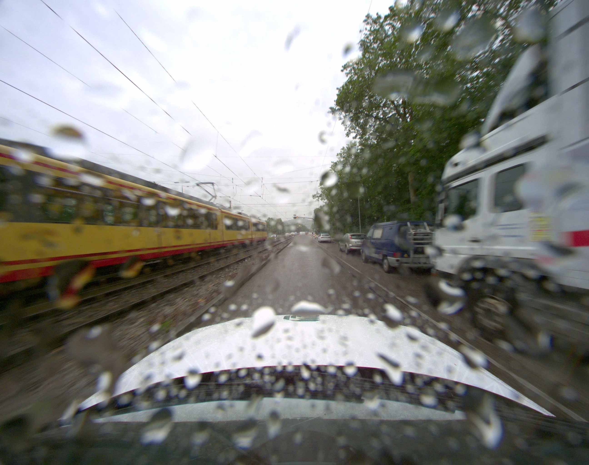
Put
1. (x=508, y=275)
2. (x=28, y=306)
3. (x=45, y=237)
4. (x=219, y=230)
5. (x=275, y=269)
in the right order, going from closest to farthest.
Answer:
(x=508, y=275)
(x=28, y=306)
(x=45, y=237)
(x=275, y=269)
(x=219, y=230)

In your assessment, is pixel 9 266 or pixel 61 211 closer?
pixel 9 266

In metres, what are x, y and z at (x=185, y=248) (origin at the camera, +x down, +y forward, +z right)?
(0.91, 11.41, -5.86)

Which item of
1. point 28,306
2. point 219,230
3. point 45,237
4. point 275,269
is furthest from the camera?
point 219,230

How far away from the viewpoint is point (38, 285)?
5673 mm

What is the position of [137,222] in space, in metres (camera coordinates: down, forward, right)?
(-0.37, 9.14, -6.67)

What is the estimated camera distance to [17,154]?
490cm

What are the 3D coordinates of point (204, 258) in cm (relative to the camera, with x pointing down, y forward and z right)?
(179, 1458, -625)

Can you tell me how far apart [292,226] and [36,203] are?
5386 centimetres

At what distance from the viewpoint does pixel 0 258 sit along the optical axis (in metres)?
4.59

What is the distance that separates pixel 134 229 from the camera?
26.0 feet

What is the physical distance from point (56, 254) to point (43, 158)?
234cm

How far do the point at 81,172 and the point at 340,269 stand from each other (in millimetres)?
8876

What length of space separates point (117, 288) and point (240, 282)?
3761 mm

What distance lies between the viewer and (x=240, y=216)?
72.0 feet

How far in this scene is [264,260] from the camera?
11.4 meters

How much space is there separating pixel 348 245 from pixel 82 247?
13.0 meters

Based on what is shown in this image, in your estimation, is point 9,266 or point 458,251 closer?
point 458,251

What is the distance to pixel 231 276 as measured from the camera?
7441 millimetres

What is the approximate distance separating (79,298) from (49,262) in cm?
110

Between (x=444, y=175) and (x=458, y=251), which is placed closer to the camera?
(x=458, y=251)

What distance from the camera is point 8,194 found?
15.6 ft

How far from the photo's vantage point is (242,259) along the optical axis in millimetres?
12500
